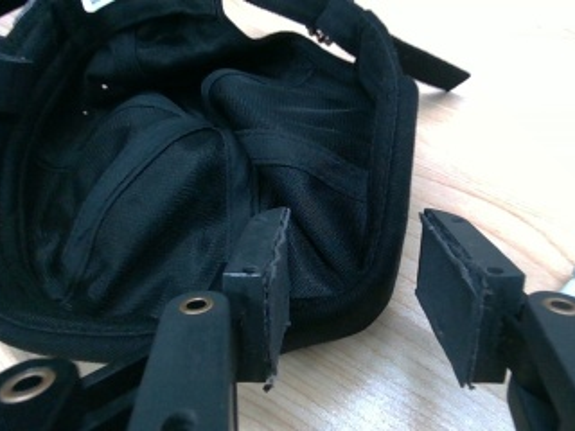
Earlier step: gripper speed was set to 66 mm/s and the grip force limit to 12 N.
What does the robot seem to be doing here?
It seems to be reaching its gripper towards a black cap to pick it up or move it.

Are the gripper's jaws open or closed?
The jaws are open, with a clear gap between them.

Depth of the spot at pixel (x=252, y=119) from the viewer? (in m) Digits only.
0.170

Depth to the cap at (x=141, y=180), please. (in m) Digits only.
0.160

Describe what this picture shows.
A black fabric cap lies on a light wooden surface, with the two black jaws of a gripper in front of it.

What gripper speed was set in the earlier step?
The gripper speed was set to 66 mm/s.

